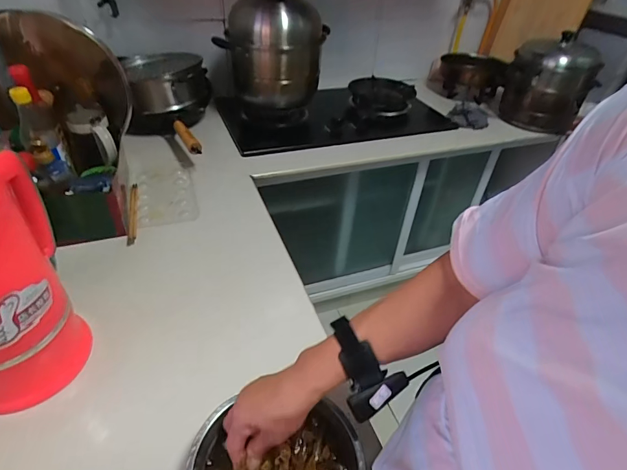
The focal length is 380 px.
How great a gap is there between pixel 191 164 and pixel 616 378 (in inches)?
37.85

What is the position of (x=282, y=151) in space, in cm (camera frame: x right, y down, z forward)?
(-8.7, -23.3, 106.8)

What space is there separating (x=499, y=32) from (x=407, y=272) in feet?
3.315

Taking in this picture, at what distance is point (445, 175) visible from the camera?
4.726 ft

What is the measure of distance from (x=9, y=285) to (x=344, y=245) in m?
1.066

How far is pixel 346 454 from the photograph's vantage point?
1.479ft

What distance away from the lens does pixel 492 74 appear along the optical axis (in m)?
1.407

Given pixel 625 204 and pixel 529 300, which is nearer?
pixel 625 204

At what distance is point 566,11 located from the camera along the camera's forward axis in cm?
136.3

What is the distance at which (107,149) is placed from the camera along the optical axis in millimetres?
813

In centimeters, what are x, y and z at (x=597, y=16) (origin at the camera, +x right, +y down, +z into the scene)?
(99.0, -76.2, 133.9)

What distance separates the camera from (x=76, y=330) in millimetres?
586

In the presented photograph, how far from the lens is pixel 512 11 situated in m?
1.485

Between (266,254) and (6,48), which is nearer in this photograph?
(266,254)

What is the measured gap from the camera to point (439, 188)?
4.809 feet

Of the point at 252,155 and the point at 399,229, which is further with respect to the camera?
the point at 399,229

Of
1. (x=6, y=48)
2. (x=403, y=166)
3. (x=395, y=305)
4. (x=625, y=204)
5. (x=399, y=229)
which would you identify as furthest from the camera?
(x=399, y=229)

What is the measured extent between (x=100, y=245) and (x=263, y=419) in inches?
20.24

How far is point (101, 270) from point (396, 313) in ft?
1.762

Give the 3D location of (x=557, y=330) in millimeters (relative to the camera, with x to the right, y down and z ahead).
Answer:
(144, 56, 227)

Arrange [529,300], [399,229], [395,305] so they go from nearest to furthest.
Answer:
[529,300]
[395,305]
[399,229]

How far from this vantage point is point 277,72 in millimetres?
1022

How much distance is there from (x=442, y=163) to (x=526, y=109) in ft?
1.043
